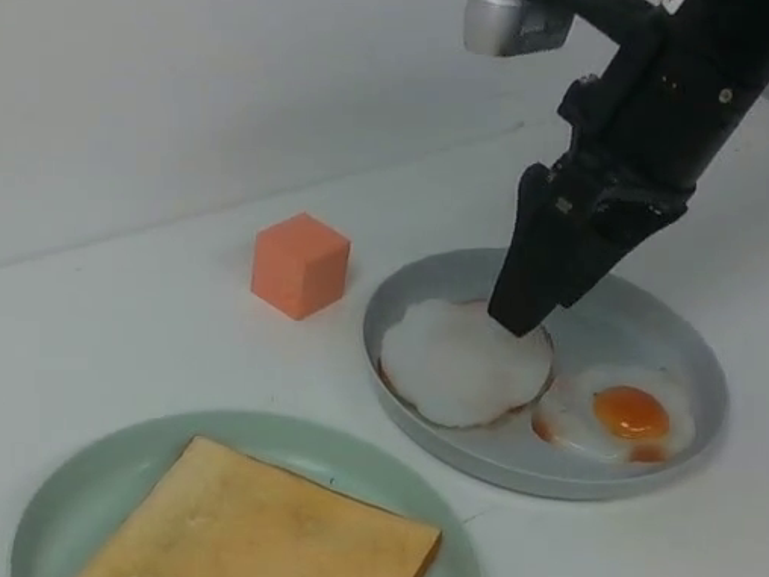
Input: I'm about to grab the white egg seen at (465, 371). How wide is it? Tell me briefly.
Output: roughly 90 mm
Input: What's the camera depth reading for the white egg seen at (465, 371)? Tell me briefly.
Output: Roughly 693 mm from the viewpoint.
